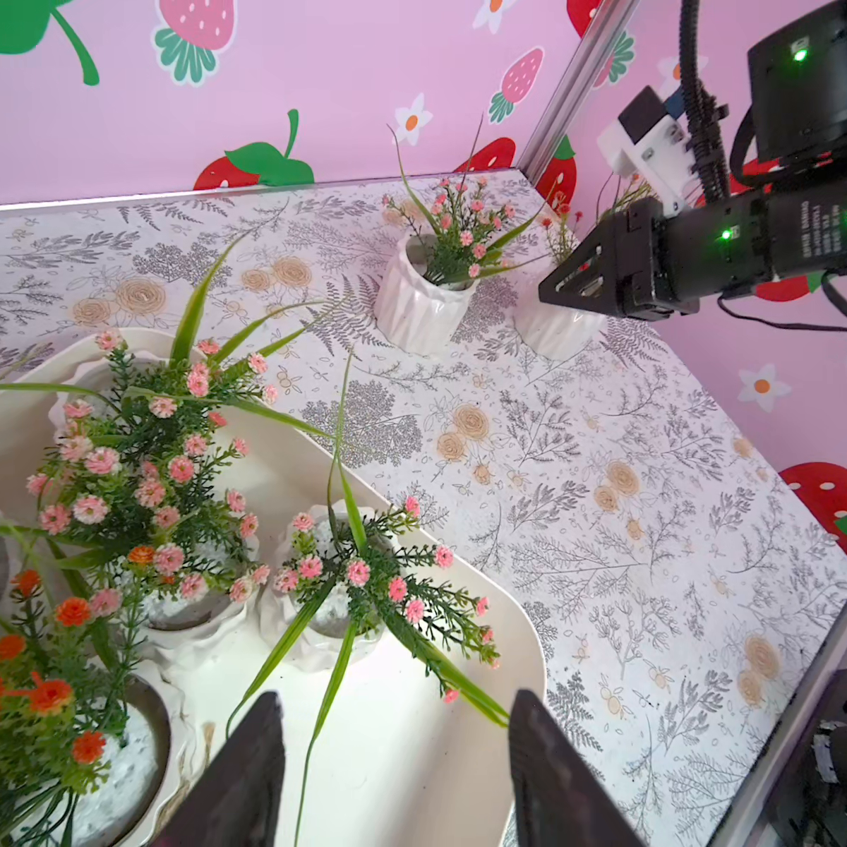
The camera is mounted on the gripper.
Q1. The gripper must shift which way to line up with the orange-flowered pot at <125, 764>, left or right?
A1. Left.

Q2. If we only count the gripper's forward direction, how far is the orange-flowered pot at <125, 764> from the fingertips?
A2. 7.0 cm.

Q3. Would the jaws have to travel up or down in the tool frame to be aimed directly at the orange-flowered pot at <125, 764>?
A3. Down.

